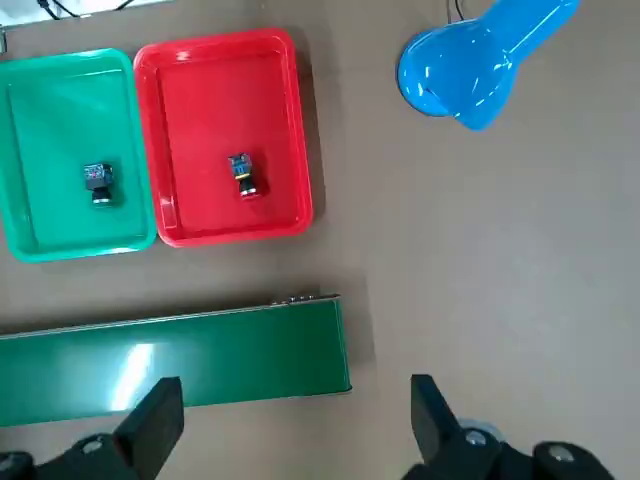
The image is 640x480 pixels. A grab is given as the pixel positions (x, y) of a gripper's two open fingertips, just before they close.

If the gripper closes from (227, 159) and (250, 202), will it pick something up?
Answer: Yes

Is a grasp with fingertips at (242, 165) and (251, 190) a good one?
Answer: No

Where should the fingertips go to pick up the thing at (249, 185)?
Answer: [[233, 181], [260, 173]]

